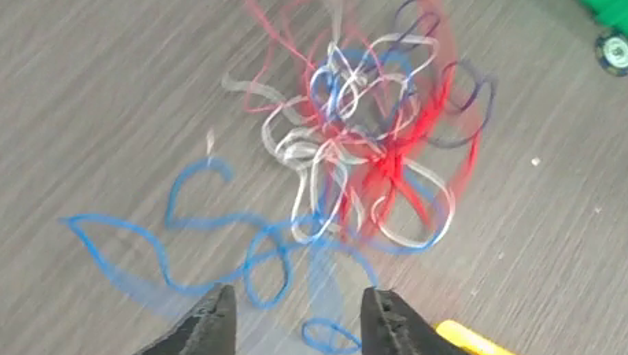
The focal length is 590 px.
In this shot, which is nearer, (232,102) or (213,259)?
(213,259)

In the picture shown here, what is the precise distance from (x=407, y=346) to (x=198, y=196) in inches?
11.51

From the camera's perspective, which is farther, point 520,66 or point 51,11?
point 520,66

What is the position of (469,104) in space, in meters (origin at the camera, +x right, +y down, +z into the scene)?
(0.116, -0.053, 0.447)

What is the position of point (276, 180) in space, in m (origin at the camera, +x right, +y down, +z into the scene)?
(-0.025, 0.002, 0.392)

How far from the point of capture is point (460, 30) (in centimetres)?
46.3

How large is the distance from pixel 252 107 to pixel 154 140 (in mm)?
69

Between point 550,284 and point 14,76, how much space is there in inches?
15.15

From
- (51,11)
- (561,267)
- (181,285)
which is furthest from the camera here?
(561,267)

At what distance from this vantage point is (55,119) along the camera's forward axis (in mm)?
367

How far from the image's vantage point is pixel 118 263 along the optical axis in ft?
1.15

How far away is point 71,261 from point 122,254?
0.095ft

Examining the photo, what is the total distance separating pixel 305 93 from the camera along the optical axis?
0.41 m

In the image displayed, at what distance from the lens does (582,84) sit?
0.48 m

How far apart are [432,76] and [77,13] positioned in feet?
0.81

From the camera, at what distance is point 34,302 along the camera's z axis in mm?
334

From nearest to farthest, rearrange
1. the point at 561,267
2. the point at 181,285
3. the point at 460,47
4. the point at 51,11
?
the point at 181,285 < the point at 51,11 < the point at 561,267 < the point at 460,47

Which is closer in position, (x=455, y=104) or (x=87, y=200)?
(x=87, y=200)

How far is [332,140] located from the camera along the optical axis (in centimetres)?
40.9

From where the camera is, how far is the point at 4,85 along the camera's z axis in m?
0.36

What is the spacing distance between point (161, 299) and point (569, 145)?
324mm

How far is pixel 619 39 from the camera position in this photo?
49.9 centimetres

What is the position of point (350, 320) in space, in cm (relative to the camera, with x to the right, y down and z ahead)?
(2.4, 9.3, 37.8)
